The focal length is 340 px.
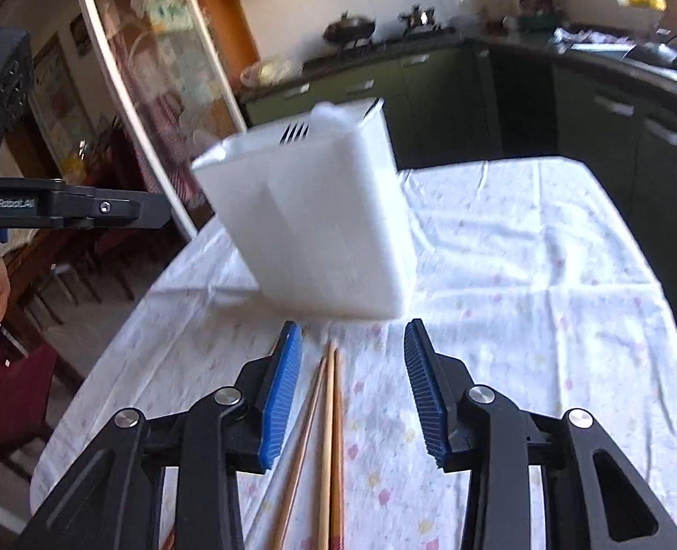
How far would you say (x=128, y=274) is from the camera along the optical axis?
2.24 metres

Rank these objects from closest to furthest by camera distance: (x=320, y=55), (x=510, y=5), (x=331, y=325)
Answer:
(x=331, y=325) → (x=510, y=5) → (x=320, y=55)

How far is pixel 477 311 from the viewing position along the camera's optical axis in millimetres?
242

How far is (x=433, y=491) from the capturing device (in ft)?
0.53

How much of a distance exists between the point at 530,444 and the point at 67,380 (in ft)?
6.14

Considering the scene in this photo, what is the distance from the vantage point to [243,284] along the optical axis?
37.8 centimetres

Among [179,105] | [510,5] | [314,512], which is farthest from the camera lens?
[510,5]

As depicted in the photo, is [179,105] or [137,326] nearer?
[137,326]

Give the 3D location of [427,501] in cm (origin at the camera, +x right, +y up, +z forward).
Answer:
(4.9, -12.9, 15.8)

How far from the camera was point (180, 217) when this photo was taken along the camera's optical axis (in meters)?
1.13

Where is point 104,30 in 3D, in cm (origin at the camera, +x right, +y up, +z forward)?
(-83.0, 82.5, 73.9)

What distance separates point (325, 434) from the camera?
21.0cm

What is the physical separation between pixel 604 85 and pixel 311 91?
1465 millimetres

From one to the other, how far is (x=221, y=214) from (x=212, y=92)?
1566mm

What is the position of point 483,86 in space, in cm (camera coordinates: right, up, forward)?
(72.6, 93.3, 140.7)

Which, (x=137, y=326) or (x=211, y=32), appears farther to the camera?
(x=211, y=32)

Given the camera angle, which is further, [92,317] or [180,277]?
[92,317]

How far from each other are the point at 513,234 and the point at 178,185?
1.23 metres

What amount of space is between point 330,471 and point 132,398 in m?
0.23

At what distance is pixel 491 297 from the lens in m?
0.25

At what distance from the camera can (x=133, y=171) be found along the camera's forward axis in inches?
56.95

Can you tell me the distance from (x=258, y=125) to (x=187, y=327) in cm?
169.3

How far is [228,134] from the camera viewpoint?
1.57 metres
